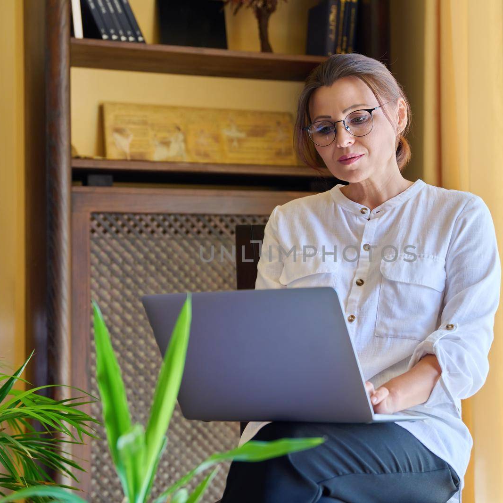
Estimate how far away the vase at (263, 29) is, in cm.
290.8
